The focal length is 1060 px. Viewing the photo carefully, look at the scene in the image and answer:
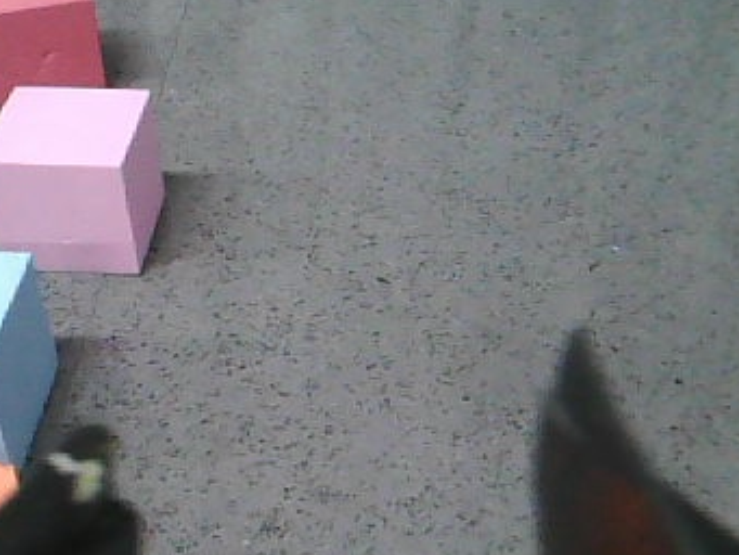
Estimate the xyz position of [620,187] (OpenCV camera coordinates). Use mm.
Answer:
(122, -44, 528)

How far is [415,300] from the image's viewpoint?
0.463 meters

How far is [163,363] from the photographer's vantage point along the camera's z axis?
1.418 ft

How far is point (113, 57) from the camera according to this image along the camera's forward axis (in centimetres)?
61.7

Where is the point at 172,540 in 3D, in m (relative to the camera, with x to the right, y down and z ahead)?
(-0.068, 0.090, 0.369)

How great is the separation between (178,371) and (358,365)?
72 millimetres

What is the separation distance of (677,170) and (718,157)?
2.6cm

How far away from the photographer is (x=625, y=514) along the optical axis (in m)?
0.091

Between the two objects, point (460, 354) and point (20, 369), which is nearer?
point (20, 369)

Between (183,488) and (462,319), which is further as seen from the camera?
(462,319)

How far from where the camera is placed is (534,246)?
1.614ft

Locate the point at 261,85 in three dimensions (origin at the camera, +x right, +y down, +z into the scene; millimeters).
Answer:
(-61, -109, 596)

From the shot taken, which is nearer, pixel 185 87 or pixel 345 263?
pixel 345 263

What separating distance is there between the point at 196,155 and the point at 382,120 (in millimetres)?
103

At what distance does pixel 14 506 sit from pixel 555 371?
355mm

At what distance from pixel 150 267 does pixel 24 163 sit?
0.075m

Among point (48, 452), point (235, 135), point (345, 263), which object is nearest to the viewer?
point (48, 452)

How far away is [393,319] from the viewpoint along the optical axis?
45.3 cm

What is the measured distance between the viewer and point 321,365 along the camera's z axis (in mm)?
433

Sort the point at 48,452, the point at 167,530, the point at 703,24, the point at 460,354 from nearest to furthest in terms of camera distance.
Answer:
the point at 167,530 → the point at 48,452 → the point at 460,354 → the point at 703,24

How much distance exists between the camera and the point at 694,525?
9.0 centimetres

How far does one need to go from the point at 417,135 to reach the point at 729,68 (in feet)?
0.629

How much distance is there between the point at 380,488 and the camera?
38.8cm
